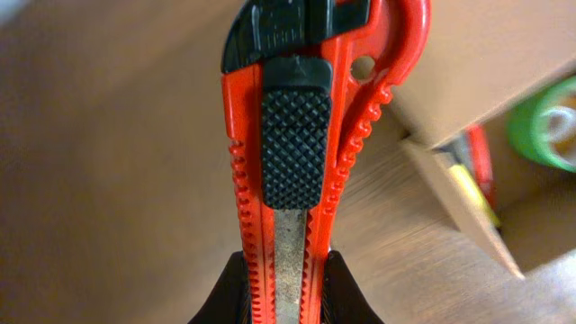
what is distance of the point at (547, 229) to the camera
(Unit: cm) The depth is 27.6 centimetres.
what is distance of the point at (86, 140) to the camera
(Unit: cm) Approximately 36.8 centimetres.
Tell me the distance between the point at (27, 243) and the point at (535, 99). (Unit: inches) approx 25.5 inches
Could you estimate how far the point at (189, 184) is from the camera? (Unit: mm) I'd estimate 364 millimetres.
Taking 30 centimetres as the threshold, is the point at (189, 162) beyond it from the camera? yes
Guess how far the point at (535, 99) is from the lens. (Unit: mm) Around 292 millimetres.
